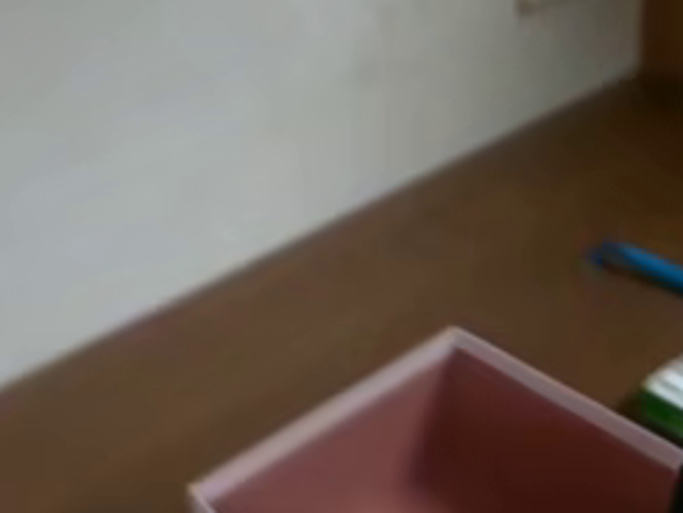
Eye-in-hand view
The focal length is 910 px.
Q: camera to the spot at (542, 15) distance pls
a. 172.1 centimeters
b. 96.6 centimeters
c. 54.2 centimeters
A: b.
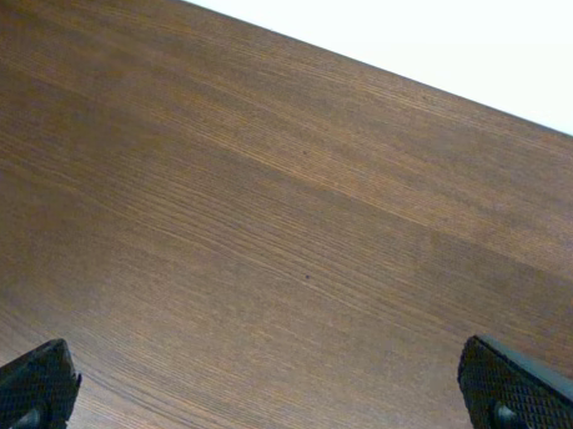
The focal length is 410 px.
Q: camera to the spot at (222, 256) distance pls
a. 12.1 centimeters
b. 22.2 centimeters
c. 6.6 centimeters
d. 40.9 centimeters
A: d.
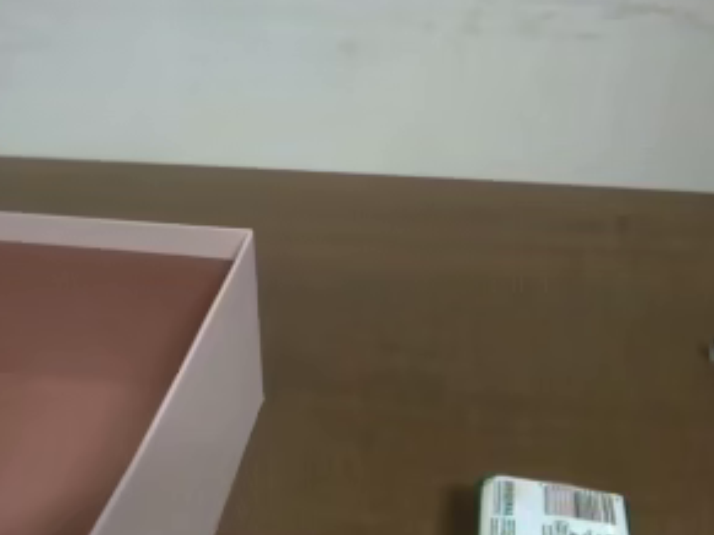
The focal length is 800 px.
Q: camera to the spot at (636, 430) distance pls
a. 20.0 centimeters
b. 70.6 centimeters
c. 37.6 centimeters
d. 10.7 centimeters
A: c.
